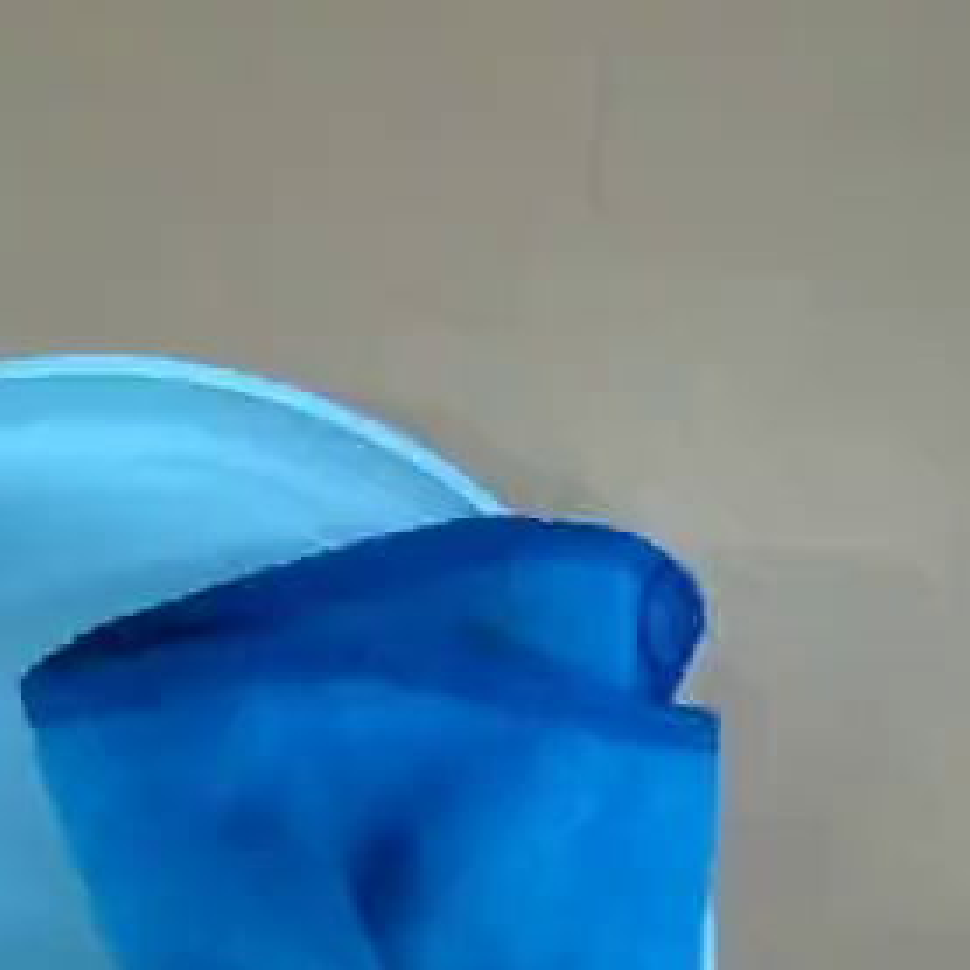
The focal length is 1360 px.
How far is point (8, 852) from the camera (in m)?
0.233
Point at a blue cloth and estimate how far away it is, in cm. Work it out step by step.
Position in the image: (383, 793)
Edge pixels: (64, 825), (705, 889)
Size in the image = sqrt((705 - 64)**2 + (889 - 825)**2) = 644 px
Real size ~ 6.8 cm
Distance = focal length * real size / size in the image = 1360 * 6.8 / 644 = 14.4 cm
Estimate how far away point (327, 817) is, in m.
0.138
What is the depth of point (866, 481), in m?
0.246
